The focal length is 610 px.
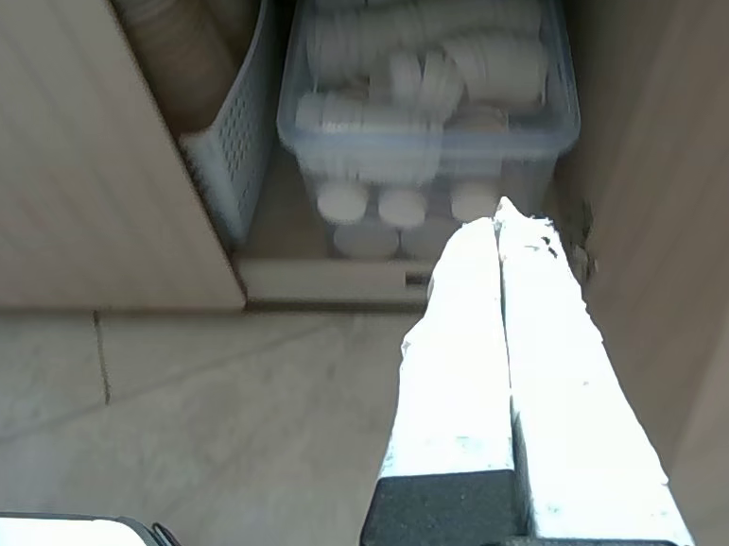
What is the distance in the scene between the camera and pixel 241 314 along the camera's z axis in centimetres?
86.8

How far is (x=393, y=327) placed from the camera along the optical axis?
835 millimetres

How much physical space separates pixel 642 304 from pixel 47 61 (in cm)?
52.0

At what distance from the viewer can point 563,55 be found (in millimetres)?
647

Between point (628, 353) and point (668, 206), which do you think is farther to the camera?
point (628, 353)

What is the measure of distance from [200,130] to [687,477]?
595mm

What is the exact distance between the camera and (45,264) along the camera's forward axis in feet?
2.450

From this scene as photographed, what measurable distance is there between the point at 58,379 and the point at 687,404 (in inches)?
29.53

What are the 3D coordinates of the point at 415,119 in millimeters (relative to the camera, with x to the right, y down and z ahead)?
(55, -161, 635)

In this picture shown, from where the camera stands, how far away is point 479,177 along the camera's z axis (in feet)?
2.147

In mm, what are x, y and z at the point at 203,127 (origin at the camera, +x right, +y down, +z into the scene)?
(-175, -162, 704)

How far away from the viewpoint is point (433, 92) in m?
0.667

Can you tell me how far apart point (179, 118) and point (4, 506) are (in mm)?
483

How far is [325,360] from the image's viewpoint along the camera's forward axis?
0.818 metres

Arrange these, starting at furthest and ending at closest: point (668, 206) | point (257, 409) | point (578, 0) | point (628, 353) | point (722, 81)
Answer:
1. point (257, 409)
2. point (578, 0)
3. point (628, 353)
4. point (668, 206)
5. point (722, 81)

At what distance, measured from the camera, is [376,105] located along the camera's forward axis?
2.110ft

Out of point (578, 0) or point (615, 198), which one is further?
point (578, 0)

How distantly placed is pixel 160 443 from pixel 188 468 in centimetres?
5.1

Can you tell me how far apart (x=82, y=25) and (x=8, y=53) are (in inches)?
2.79

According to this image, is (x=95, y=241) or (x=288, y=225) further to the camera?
(x=288, y=225)

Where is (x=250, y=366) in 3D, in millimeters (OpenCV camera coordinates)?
(-145, 121, 823)

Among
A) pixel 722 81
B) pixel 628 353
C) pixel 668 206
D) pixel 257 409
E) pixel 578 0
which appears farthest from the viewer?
pixel 257 409

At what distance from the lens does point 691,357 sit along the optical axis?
425mm
